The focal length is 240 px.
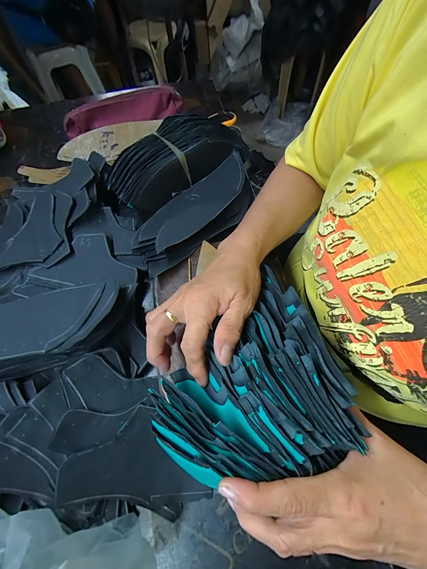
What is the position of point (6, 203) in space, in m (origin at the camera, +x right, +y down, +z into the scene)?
(-0.392, -0.155, 0.462)

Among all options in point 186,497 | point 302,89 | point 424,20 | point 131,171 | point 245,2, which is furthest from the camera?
point 302,89

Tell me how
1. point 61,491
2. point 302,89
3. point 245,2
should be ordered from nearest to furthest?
point 61,491
point 245,2
point 302,89

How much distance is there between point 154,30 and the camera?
1.290m

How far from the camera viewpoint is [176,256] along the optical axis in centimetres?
34.8

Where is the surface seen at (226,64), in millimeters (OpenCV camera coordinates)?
(78, -1278, 1412)

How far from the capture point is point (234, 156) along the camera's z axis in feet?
1.343

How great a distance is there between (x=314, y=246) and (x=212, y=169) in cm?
23.2

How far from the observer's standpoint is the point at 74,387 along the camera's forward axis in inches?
10.14

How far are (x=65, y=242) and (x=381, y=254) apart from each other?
38.2 centimetres

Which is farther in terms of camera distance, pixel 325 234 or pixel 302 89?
pixel 302 89

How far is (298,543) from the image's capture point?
16.3 cm

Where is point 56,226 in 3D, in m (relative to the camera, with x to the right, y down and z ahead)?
(-0.230, -0.086, 0.358)

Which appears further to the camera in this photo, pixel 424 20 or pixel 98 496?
pixel 98 496

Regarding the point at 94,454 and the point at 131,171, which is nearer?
the point at 94,454

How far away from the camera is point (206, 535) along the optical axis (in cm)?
23.4

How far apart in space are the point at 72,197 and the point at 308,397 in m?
0.404

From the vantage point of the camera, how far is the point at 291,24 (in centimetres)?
112.3

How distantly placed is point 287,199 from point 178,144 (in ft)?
0.679

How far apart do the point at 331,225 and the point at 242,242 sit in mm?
90

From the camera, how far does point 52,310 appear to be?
0.876ft

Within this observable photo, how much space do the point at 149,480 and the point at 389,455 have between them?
0.217 m

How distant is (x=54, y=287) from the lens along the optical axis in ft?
1.104
